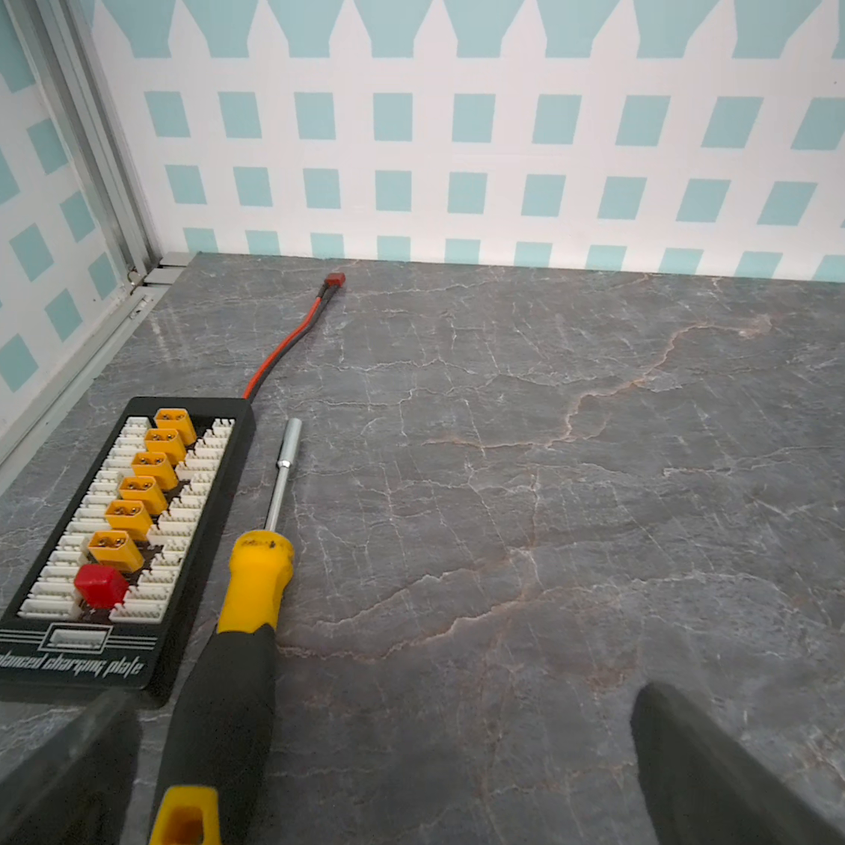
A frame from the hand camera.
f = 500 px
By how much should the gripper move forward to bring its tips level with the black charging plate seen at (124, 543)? 10.1cm
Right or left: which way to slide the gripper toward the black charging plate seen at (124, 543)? left
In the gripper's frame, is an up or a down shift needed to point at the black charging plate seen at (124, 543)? down
